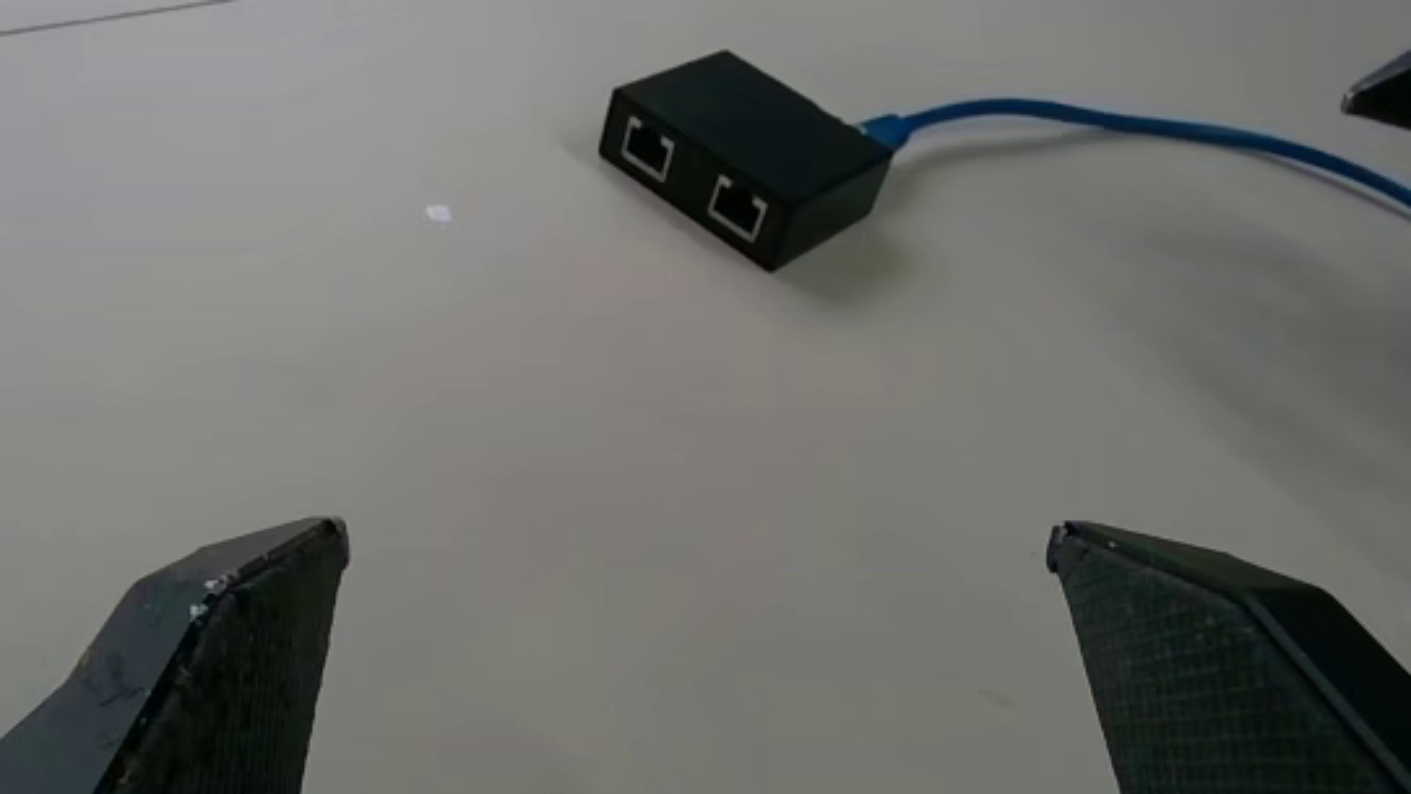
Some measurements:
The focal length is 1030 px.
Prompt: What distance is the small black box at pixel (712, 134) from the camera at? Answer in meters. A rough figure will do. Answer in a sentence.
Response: From the lens, the small black box at pixel (712, 134) is about 0.24 meters away.

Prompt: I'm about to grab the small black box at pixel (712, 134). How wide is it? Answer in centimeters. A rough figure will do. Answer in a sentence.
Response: Measured across, the small black box at pixel (712, 134) comes to 6 centimeters.

